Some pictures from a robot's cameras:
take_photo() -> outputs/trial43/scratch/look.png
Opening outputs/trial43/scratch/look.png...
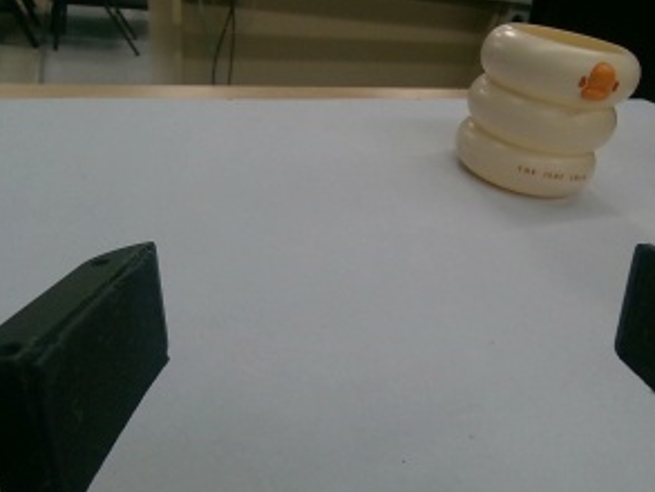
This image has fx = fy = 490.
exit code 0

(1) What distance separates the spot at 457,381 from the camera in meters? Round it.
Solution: 0.19 m
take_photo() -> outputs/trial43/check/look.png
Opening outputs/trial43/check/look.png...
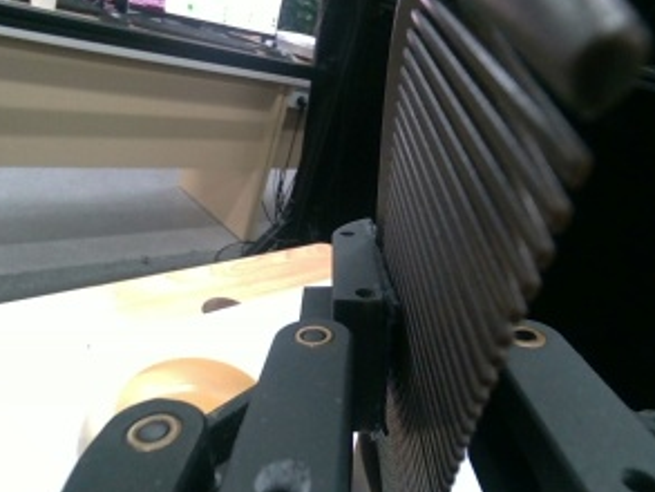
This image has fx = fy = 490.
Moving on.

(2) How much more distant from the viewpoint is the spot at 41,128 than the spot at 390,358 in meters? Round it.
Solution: 1.30 m
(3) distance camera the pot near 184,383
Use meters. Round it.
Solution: 0.28 m
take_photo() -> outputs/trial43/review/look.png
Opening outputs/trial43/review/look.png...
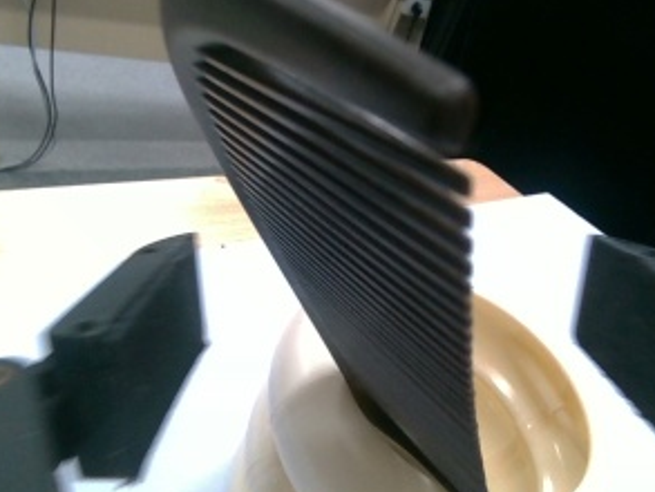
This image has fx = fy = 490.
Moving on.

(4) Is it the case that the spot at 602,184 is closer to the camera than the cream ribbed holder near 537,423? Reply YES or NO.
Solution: NO
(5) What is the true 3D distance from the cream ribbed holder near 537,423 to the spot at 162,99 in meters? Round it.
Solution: 2.03 m
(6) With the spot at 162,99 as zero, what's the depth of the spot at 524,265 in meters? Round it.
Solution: -1.54 m
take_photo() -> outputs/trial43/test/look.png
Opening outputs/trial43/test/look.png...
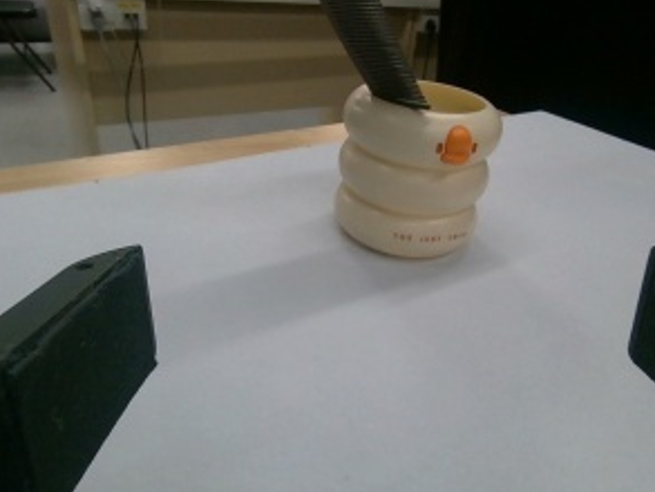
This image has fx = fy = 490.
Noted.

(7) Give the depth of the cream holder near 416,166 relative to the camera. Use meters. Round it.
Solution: 0.29 m
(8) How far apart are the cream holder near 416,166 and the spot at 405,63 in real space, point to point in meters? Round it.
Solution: 0.06 m
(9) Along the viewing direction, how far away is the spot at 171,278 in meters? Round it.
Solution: 0.30 m
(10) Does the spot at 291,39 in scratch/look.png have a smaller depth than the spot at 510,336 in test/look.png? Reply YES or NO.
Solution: NO
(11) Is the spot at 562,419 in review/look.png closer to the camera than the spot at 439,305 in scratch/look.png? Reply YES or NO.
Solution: YES
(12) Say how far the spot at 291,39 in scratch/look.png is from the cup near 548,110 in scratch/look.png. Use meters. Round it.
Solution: 1.45 m
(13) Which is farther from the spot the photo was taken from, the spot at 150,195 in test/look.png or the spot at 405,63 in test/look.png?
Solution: the spot at 150,195 in test/look.png
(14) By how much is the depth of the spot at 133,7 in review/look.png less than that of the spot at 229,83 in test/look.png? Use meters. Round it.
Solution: 0.36 m
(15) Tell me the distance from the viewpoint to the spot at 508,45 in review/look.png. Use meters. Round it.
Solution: 1.24 m
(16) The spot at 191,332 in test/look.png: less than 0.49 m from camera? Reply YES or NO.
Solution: YES
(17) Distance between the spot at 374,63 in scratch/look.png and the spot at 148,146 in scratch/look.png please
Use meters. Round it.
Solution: 1.59 m
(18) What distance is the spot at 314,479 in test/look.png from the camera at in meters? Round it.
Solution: 0.19 m
